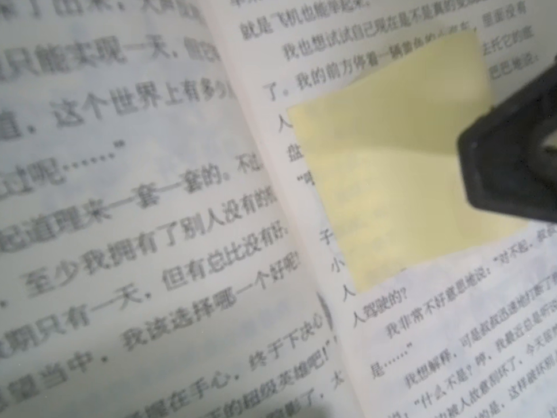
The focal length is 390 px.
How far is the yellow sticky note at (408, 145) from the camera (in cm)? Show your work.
True span ≈ 5.4 cm
Edges: (380, 70), (450, 252)
Span in pixels = √((450 - 380)² + (252 - 70)²) = 195 px
Distance = focal length · true span / span in pixels = 390 · 5.4 / 195 = 10.8 cm
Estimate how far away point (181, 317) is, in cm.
8.3
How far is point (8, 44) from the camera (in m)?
0.066
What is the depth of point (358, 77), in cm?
10.5
